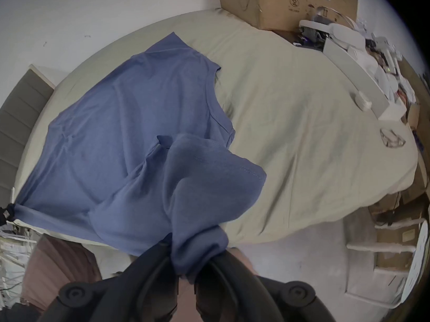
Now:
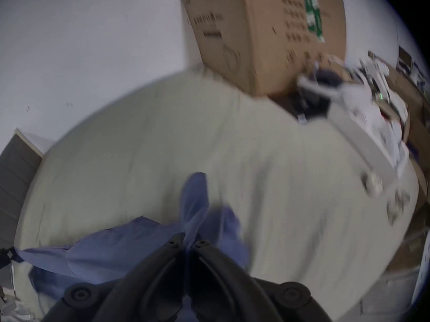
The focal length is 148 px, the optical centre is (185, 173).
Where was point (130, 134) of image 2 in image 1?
[145, 45]
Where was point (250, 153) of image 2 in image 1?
[244, 50]
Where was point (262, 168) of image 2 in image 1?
[253, 58]
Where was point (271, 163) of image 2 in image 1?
[261, 57]
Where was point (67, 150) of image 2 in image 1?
[82, 70]
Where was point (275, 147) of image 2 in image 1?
[267, 51]
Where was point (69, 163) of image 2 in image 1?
[84, 76]
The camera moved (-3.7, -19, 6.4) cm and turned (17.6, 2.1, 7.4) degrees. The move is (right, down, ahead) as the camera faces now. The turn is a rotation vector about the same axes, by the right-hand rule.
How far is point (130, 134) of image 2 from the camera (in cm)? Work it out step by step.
In image 1: (145, 45)
Lens distortion: too large to triangulate
Depth by eye ≈ 48.6 cm
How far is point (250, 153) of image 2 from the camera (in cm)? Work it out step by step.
In image 1: (244, 50)
Lens distortion: too large to triangulate
Depth by eye ≈ 30.4 cm
